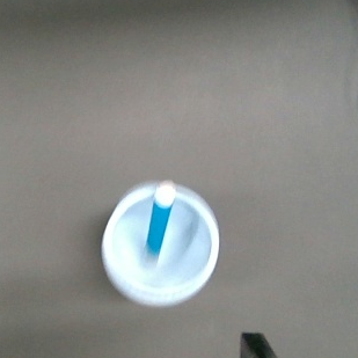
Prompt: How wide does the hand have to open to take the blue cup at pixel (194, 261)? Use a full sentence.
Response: The real width of the blue cup at pixel (194, 261) is roughly 4 in.

